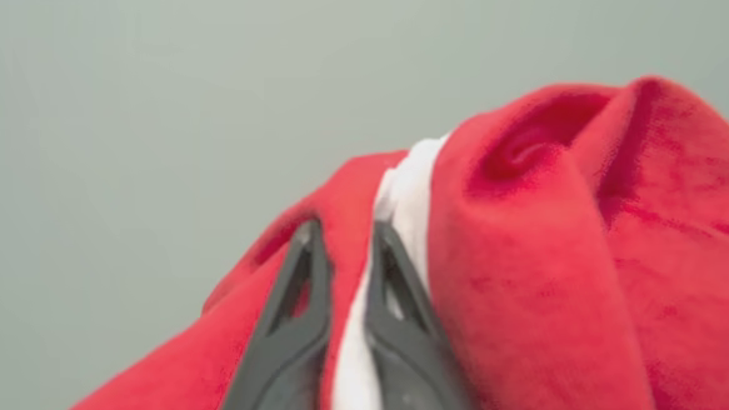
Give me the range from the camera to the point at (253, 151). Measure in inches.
Approx. 19.8 inches.
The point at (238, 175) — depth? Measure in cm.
Approx. 50.8 centimetres.
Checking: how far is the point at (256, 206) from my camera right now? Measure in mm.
Approx. 518 millimetres.
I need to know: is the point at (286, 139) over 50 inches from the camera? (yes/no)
No.
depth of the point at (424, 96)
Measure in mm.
Approx. 497 millimetres.
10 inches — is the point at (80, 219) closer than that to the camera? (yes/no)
No.
